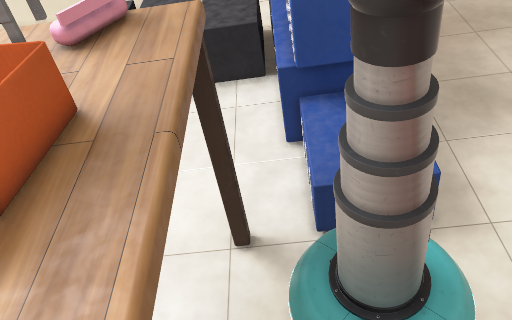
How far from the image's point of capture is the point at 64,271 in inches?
18.25

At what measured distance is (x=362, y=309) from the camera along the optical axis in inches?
32.06

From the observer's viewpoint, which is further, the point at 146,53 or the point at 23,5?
the point at 23,5

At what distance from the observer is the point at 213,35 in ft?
7.000

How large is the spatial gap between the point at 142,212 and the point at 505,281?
1151mm

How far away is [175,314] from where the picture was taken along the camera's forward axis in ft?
4.339

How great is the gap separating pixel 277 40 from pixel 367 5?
1.351m

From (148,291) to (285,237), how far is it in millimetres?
1058

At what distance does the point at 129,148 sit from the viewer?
610 millimetres

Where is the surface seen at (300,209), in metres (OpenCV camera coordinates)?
(0.157, 0.175, 1.565)

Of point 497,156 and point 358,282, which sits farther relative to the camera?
point 497,156

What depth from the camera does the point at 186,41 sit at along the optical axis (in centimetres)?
84.3

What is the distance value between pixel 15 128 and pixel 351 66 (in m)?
1.276

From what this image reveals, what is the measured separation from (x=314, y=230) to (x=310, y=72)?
0.579 meters

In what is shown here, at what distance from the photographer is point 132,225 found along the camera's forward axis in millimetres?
499

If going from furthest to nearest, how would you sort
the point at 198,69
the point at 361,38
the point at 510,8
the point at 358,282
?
the point at 510,8 > the point at 198,69 > the point at 358,282 > the point at 361,38

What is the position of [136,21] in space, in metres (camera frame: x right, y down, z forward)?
(-0.258, -0.299, 0.954)

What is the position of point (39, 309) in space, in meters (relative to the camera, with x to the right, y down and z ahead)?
(-0.212, 0.146, 0.432)

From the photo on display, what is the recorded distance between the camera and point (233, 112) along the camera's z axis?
81.96 inches

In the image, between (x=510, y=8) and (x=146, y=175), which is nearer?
(x=146, y=175)

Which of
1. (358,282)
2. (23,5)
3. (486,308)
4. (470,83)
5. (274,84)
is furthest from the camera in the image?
(23,5)

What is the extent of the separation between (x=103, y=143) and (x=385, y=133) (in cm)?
38.8

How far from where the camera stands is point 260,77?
2.287m
